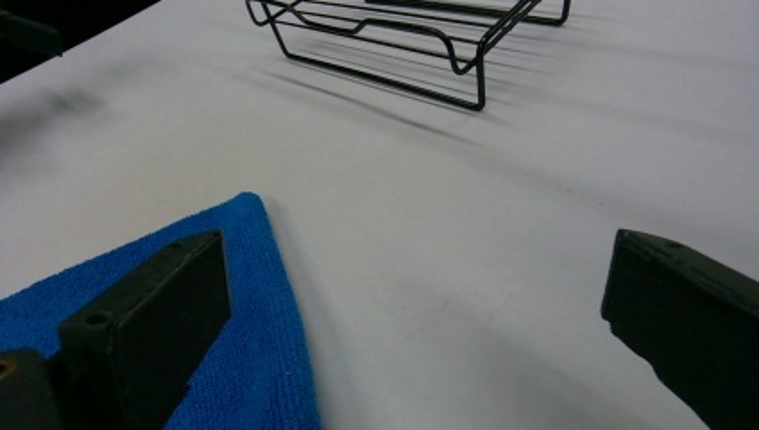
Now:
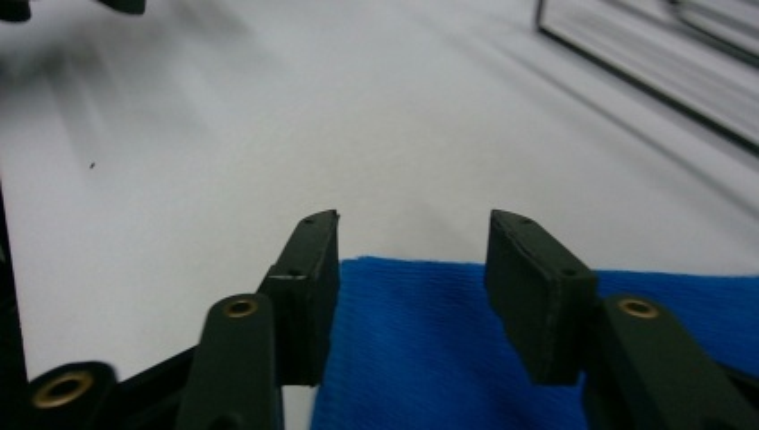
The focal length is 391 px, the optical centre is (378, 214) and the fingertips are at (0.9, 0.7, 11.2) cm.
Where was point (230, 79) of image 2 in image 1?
[86, 132]
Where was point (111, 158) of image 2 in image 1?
out of view
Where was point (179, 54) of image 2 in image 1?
[51, 128]
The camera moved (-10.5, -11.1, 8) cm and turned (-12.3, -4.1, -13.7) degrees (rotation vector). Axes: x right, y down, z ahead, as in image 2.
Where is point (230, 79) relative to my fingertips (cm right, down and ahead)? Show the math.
In image 1: (86, 132)
Lens distortion: small
With the camera's turn undone = (86, 132) rotated by (12.3, 4.1, 13.7) degrees = (142, -23)
Disparity in y = -23 − 79 = -102 px
Pixels from centre = -23 − 214 = -237 px
Depth = (focal length × move down − pixels from centre × move ahead) / disparity = (391 × (-11.1) − (-237) × 8) / (-102) = (-4340.1 − (-1896)) / (-102) = -2444.1 / (-102) = 24.0 cm
Right of the camera ≈ -9.2 cm
Down from the camera ≈ -8.3 cm
From the fingertips = (right, down, depth) − fingertips = (-9.2, -8.3, 24.0) − (0.9, 0.7, 11.2) = (-10.1, -9.0, 12.8) cm
Between the fingers? no
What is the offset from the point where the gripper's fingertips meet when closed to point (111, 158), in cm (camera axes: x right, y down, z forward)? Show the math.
In image 1: out of view, so can't triangulate
Depth by eye ≈ 21.7 cm
Right of the camera ≈ -15.0 cm
Down from the camera ≈ -3.1 cm
From the fingertips = (right, down, depth) − fingertips = (-15.0, -3.1, 21.7) − (0.9, 0.7, 11.2) = (-15.9, -3.8, 10.5) cm
Between the fingers? no
